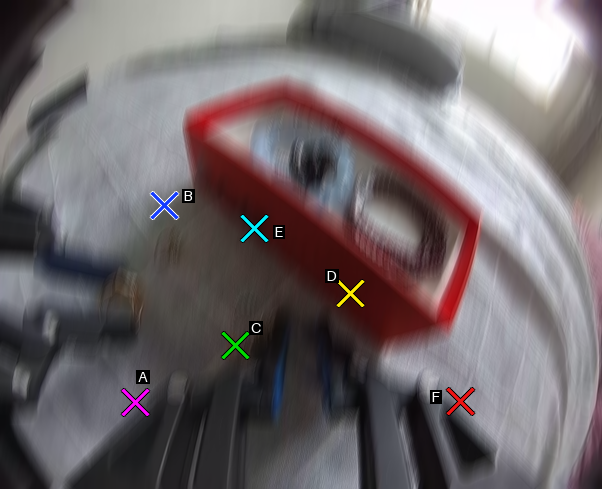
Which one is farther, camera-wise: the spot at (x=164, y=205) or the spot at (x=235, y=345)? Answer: The spot at (x=164, y=205) sits farther back.
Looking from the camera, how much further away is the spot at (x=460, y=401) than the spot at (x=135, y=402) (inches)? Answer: Roughly 1.0 in.
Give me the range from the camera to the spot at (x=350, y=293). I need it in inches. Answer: Looks like 4.3 in.
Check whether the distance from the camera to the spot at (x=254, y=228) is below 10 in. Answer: yes
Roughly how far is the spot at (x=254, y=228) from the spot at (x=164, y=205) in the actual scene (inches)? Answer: My estimate is 2.9 in.
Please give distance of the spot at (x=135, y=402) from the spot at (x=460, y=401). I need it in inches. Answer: Just about 8.0 in.
